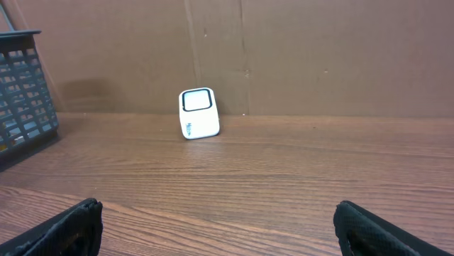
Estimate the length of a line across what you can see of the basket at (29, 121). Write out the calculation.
Real size ≈ 26.3 cm
Edge pixels: (29, 30), (29, 144)
Apparent size = 144 - 30 = 114 px
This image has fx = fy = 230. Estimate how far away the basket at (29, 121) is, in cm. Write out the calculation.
Distance from the camera = focal length * real size / apparent size = 230 * 26.3 / 114 = 53.1 cm
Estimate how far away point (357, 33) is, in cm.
48.5
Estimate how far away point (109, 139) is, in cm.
61.1
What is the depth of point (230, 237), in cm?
29.6
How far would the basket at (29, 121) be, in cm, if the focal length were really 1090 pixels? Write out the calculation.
Distance from the camera = focal length * real size / apparent size = 1090 * 26.3 / 114 = 251.5 cm
